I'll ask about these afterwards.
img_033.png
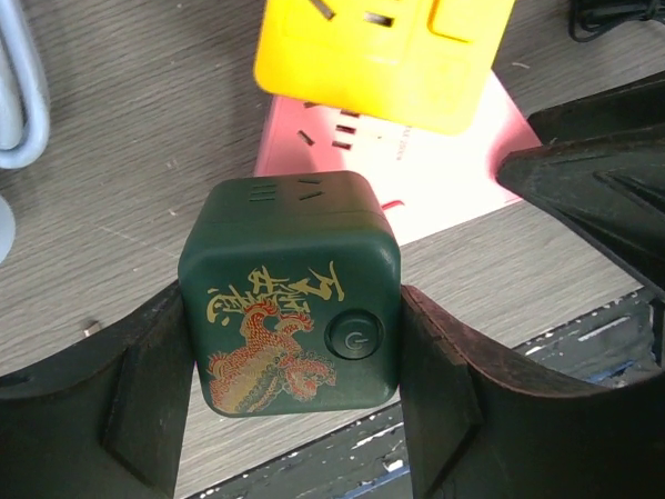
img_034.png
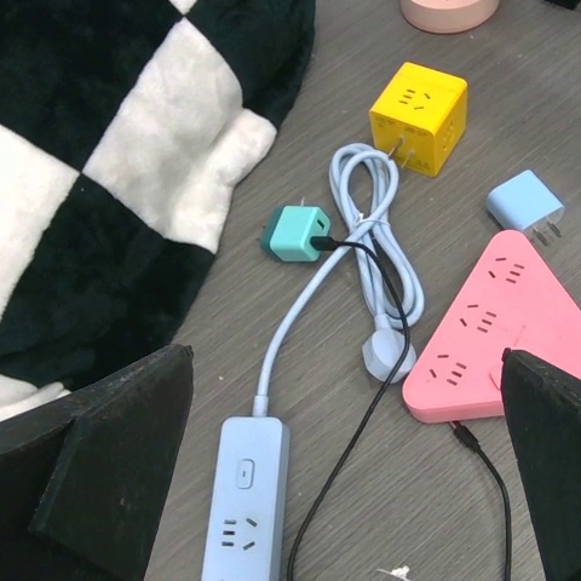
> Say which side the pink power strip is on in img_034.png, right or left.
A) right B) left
A
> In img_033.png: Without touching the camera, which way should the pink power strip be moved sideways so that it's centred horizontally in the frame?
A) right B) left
B
